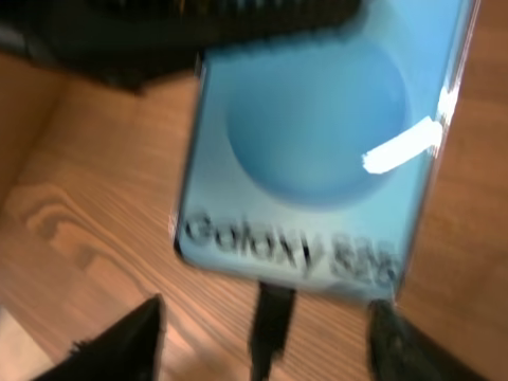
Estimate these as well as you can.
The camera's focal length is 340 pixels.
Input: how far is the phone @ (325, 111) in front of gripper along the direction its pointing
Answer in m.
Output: 0.030 m
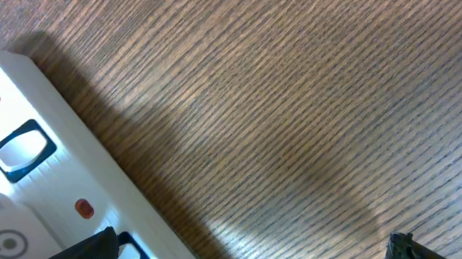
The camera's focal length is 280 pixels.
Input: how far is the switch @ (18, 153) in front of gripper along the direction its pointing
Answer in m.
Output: 0.017 m
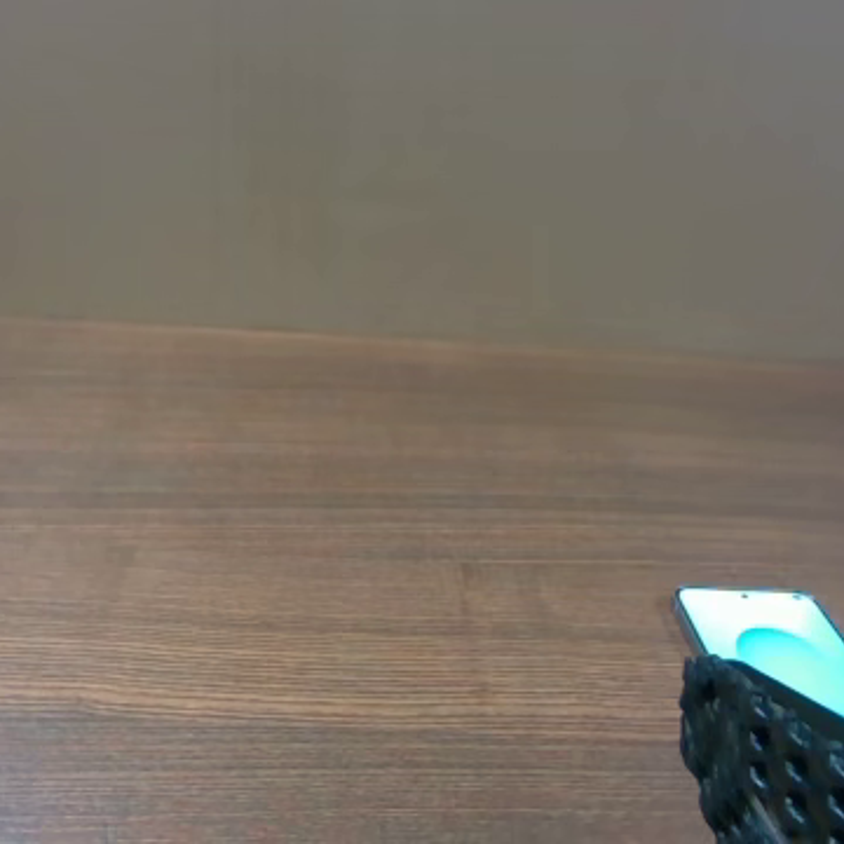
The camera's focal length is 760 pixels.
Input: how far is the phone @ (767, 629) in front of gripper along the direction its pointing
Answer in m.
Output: 0.201 m
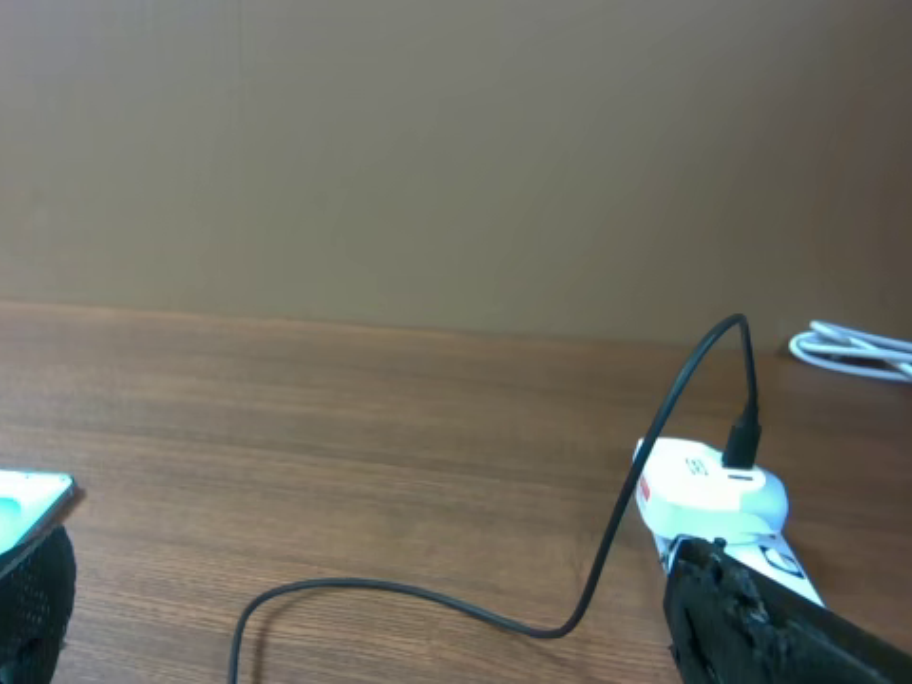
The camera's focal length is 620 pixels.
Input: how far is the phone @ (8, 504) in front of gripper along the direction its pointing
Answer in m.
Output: 0.227 m
